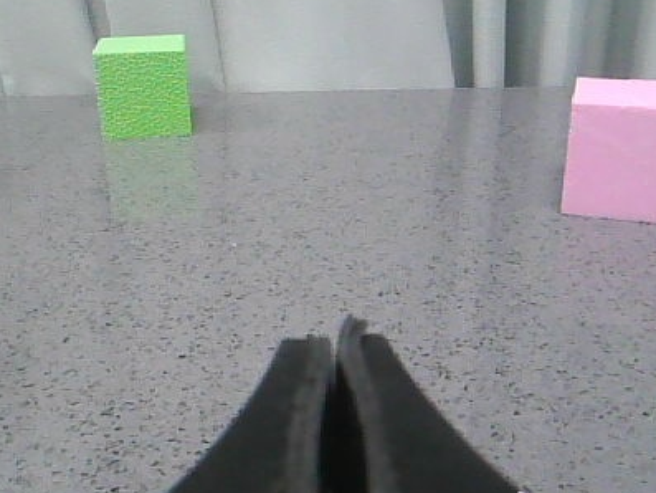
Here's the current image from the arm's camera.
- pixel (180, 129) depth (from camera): 56.5 cm
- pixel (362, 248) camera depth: 39.1 cm
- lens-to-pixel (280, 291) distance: 35.1 cm
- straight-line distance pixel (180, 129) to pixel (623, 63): 40.5 cm
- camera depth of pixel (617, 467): 24.6 cm
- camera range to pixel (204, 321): 32.9 cm
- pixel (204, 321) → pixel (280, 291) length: 3.8 cm
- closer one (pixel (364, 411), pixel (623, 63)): pixel (364, 411)
